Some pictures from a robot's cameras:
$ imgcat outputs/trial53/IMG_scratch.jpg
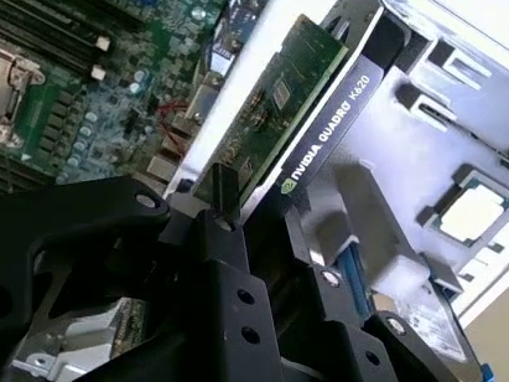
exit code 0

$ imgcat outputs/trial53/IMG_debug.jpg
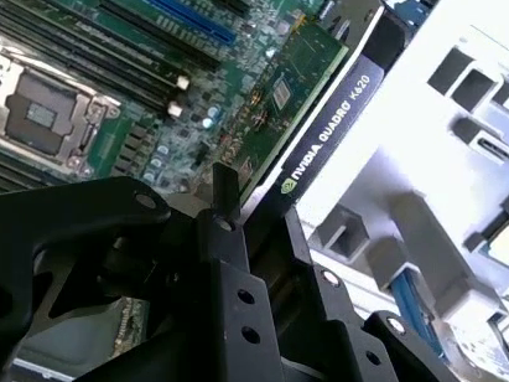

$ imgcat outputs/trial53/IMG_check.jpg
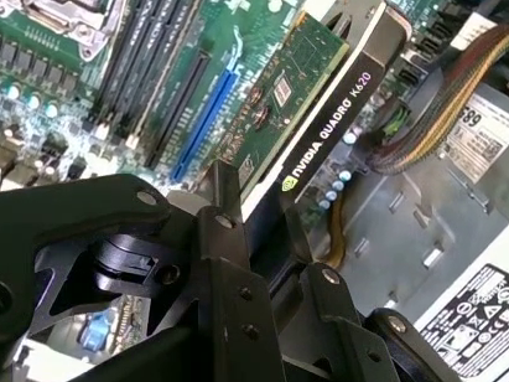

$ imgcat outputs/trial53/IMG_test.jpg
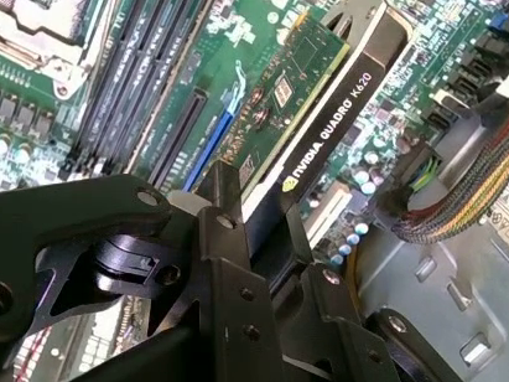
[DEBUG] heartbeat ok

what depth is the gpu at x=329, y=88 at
Looking through the camera, the gpu at x=329, y=88 is about 0.125 m away.

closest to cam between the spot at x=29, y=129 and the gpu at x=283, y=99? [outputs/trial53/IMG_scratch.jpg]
Between the spot at x=29, y=129 and the gpu at x=283, y=99, the one that comes first in depth is the gpu at x=283, y=99.

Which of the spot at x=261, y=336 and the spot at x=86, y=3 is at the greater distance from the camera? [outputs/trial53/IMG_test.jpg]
Of the spot at x=261, y=336 and the spot at x=86, y=3, the camera is farther from the spot at x=86, y=3.

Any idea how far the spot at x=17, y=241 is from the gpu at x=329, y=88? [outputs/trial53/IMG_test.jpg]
The actual distance between the spot at x=17, y=241 and the gpu at x=329, y=88 is close to 0.083 m.

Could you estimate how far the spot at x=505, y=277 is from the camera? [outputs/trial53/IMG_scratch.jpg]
The spot at x=505, y=277 lies at roughly 0.486 m from the camera.

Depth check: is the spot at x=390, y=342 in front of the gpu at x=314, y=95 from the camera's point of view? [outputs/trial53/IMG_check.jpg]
Yes

